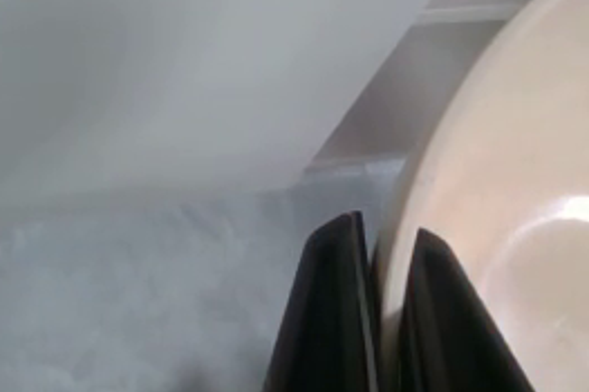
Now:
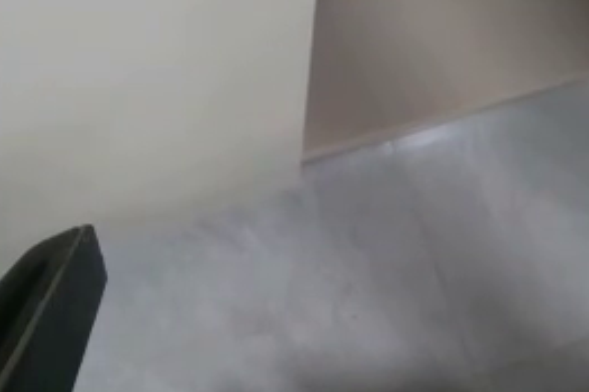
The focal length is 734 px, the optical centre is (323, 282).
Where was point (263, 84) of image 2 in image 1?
[318, 103]
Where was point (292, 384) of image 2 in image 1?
[248, 370]
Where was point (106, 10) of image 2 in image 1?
[250, 27]
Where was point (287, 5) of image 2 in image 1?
[374, 48]
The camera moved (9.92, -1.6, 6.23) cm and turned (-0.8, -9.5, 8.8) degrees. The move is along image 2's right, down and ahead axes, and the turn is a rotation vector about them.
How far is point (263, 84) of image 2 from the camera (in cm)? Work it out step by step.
In image 1: (318, 103)
Lens distortion: small
Corrected for the turn = (318, 103) rotated by (0.8, 9.5, -8.8) degrees = (412, 84)
Parallax in x = 412 - 263 = 149 px
Pixels from centre = 412 - 323 = 89 px
Depth = (focal length * move right - pixels from centre * move ahead) / parallax = (734 * 9.92 - 89 * 6.23) / 149 = (7281.28 - 554.47) / 149 = 6726.81 / 149 = 45.1 cm
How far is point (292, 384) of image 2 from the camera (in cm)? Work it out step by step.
In image 1: (248, 370)
Lens distortion: small
Corrected for the turn = (248, 370) rotated by (0.8, 9.5, -8.8) degrees = (383, 361)
Parallax in x = 383 - 292 = 91 px
Pixels from centre = 383 - 323 = 60 px
Depth = (focal length * move right - pixels from centre * move ahead) / parallax = (734 * 9.92 - 60 * 6.23) / 91 = (7281.28 - 373.8) / 91 = 6907.48 / 91 = 75.9 cm
